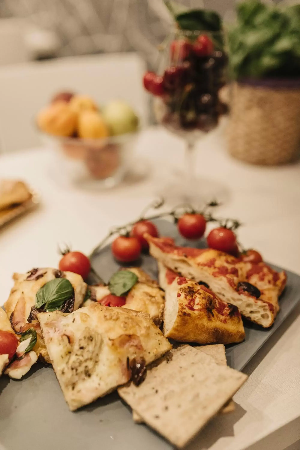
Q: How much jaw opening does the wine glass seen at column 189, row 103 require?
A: 0.096 m
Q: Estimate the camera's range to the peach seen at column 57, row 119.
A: 0.826 m
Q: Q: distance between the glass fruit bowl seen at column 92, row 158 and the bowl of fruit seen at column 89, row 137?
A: 0.031 m
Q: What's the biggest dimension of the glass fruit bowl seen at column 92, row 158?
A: 0.136 m
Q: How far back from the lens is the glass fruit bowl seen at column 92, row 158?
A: 0.834 m
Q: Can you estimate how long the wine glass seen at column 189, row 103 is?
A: 0.224 m
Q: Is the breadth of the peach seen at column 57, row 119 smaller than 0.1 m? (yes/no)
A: Yes
